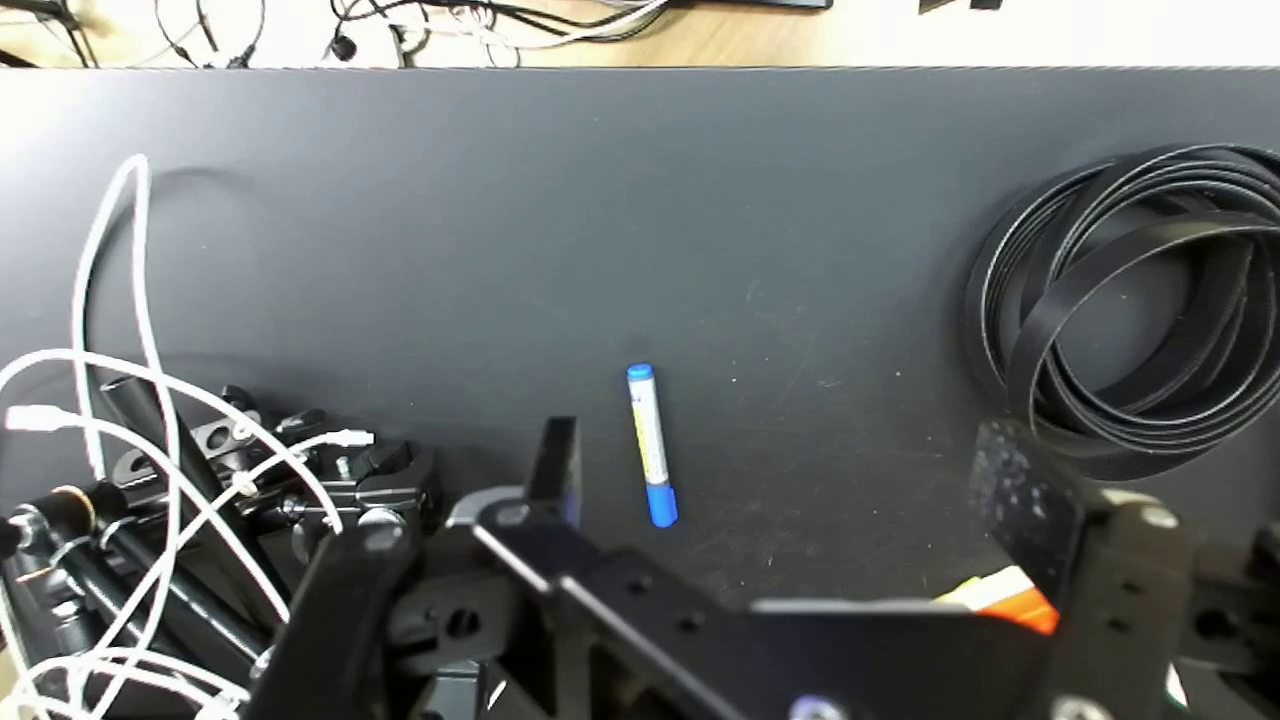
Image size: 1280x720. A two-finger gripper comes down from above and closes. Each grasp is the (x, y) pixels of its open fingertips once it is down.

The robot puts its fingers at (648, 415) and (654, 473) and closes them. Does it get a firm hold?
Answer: No

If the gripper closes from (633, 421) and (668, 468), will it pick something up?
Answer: No

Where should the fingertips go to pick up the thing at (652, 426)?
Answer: [[627, 448], [675, 441]]

